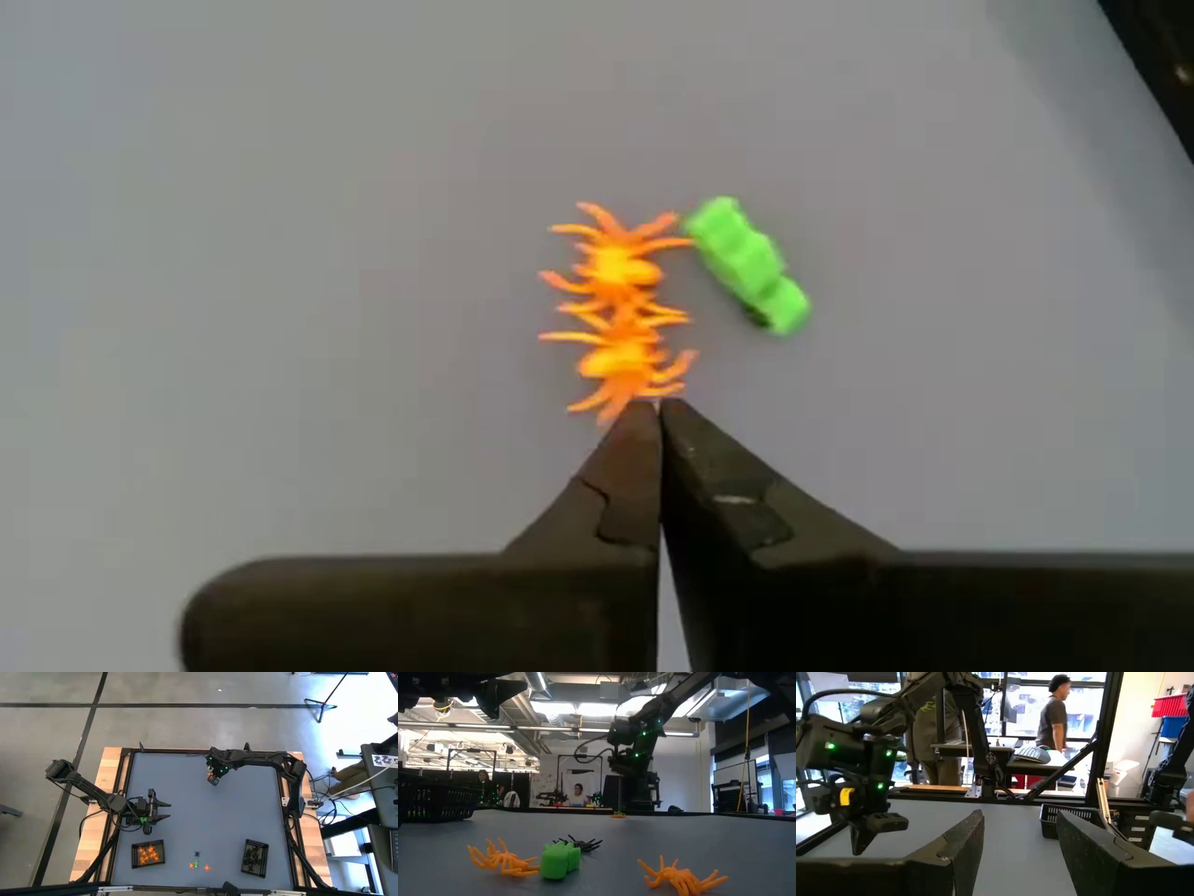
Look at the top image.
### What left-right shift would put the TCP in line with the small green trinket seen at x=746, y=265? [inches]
right: 0.9

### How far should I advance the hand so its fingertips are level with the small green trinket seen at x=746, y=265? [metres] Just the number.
0.036

